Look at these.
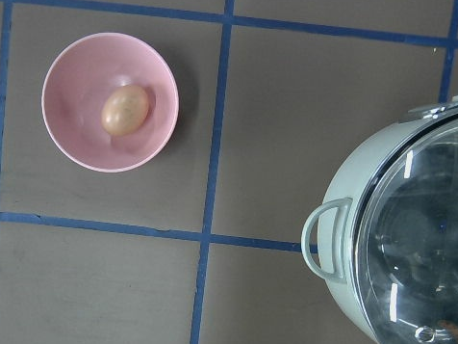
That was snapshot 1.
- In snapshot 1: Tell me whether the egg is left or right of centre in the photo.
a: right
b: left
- b
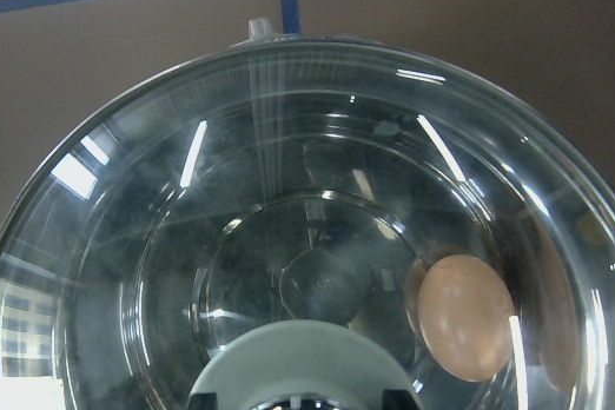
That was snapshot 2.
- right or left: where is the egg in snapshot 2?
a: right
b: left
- a
